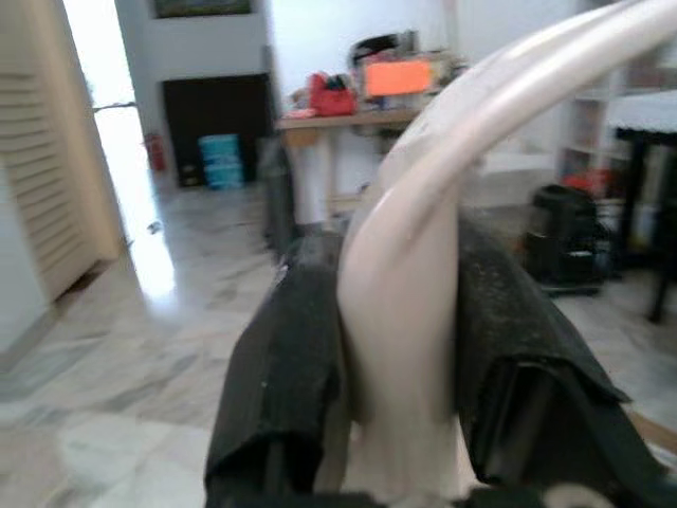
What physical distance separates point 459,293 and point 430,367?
0.013 meters

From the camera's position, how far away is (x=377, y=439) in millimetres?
77

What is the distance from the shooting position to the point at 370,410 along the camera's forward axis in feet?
0.242

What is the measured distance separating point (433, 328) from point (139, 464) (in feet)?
3.801

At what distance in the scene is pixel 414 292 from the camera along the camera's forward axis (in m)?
0.064

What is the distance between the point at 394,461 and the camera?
7.8 cm

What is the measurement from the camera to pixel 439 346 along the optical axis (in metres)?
0.069

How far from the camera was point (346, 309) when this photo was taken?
0.223 ft

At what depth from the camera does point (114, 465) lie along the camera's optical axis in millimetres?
997

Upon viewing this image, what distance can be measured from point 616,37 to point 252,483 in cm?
12.1

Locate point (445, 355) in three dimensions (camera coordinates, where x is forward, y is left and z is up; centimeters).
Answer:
(7.0, -1.8, -1.8)

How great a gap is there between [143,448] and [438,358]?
1.182m

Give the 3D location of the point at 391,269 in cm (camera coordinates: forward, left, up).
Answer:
(6.3, -0.8, -0.3)

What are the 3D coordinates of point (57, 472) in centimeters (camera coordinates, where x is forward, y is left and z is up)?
(98.6, 64.7, -52.2)

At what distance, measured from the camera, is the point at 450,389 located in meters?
0.073

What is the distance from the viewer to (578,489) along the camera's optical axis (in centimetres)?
8.4

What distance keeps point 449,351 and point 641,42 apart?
8.0 cm
